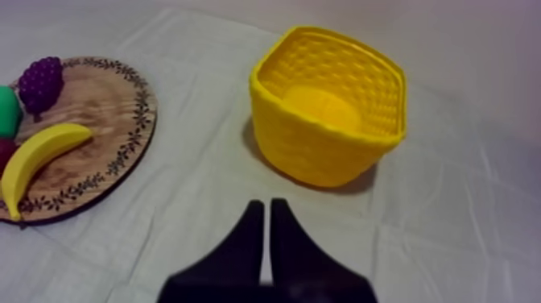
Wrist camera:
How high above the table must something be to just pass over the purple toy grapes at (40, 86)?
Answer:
roughly 0.051 m
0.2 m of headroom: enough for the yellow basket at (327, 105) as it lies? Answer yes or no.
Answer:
yes
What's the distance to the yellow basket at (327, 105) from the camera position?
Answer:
roughly 0.488 m
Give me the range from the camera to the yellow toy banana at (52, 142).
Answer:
roughly 0.301 m
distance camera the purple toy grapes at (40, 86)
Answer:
roughly 0.337 m
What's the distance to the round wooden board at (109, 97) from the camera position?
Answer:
roughly 0.402 m
